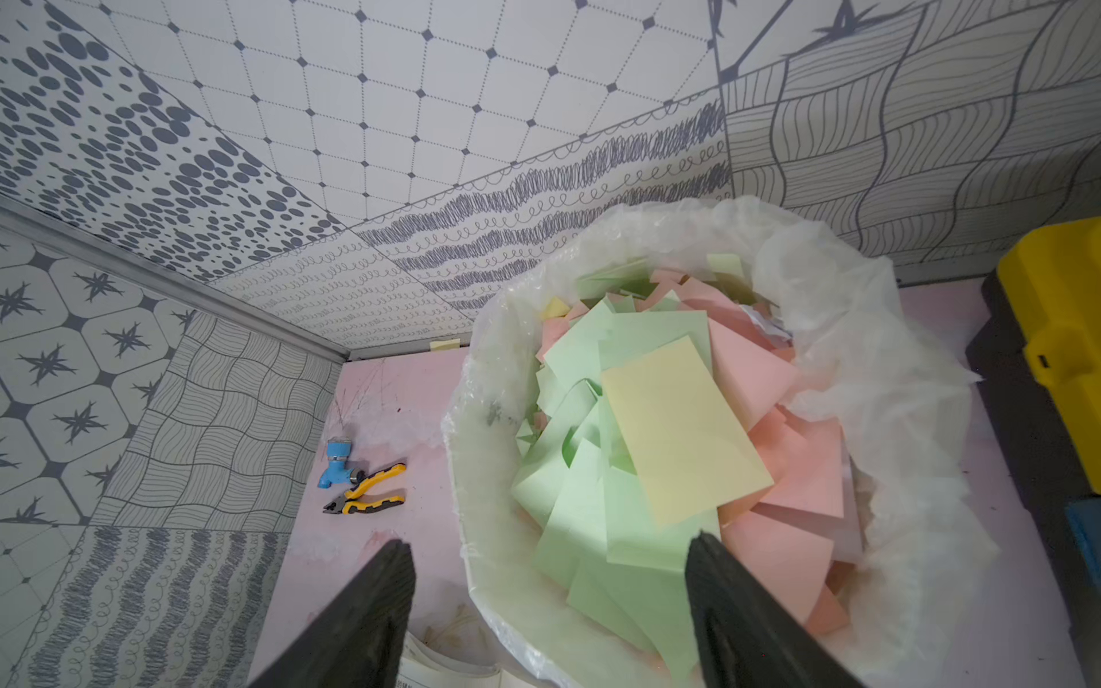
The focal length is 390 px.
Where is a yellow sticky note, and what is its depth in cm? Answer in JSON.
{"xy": [694, 454], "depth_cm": 17.5}
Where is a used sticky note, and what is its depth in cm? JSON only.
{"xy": [571, 538], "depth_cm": 20.5}
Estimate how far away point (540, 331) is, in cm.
27.7
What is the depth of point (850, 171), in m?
0.319
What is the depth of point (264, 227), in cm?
47.7
